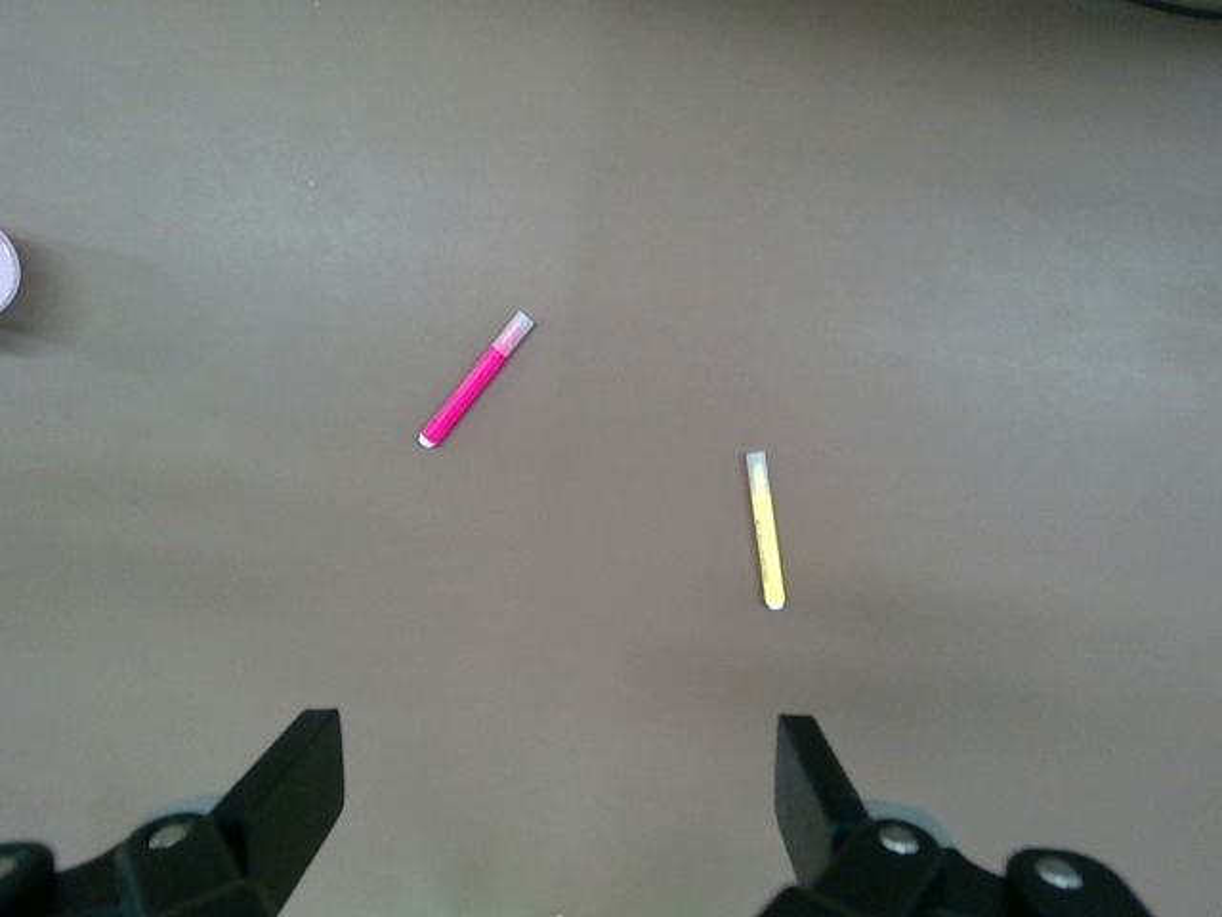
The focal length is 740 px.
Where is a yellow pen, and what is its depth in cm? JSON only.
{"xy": [757, 463], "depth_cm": 60.4}
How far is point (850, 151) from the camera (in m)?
0.58
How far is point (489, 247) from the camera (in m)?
0.59
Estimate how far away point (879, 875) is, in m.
0.10
